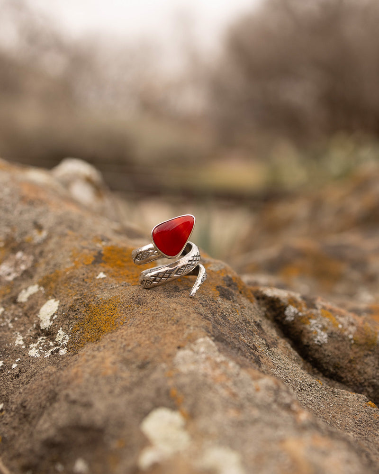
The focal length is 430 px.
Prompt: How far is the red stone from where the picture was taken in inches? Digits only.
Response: 5.1

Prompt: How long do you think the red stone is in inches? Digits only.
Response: 0.6

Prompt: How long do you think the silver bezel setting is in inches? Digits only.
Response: 0.6

